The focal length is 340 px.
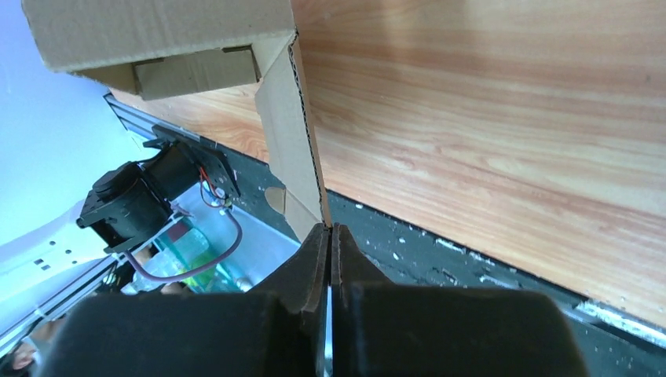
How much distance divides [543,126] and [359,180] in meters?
0.136

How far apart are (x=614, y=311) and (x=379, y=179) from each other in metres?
0.150

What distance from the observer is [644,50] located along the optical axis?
10.7cm

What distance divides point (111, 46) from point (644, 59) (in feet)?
0.565

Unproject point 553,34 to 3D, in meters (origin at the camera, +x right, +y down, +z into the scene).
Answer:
(0.081, -0.055, 0.120)

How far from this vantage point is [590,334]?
19.7 cm

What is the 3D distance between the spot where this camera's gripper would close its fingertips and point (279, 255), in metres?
0.380

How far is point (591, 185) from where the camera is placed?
145mm

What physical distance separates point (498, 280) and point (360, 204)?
11.3 cm

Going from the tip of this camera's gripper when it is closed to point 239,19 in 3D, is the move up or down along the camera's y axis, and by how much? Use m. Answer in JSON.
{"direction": "up", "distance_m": 0.074}

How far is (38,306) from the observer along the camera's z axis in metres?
0.636

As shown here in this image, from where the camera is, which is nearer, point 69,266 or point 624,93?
point 624,93

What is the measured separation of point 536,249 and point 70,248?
464 millimetres

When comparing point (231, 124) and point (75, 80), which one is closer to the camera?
point (231, 124)

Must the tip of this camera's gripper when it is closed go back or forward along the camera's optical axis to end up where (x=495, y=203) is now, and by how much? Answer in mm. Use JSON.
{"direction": "forward", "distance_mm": 36}

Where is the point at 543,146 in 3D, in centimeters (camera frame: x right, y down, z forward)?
(9.5, -1.8, 14.8)

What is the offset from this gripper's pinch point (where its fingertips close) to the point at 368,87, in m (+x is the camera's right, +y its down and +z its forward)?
(0.028, -0.075, 0.045)

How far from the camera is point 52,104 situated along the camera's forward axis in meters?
0.586

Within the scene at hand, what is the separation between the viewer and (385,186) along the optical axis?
24.2cm

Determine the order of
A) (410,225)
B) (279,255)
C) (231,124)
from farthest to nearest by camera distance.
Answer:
1. (279,255)
2. (231,124)
3. (410,225)

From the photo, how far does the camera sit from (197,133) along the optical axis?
43.6 centimetres

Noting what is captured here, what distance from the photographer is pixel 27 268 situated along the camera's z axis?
37.8 cm

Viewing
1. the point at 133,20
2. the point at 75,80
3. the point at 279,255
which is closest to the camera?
the point at 133,20

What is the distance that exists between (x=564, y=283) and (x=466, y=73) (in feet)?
0.437

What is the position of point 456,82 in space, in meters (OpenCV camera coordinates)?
(0.059, -0.049, 0.156)

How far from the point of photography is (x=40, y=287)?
625 millimetres

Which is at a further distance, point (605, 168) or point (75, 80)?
point (75, 80)
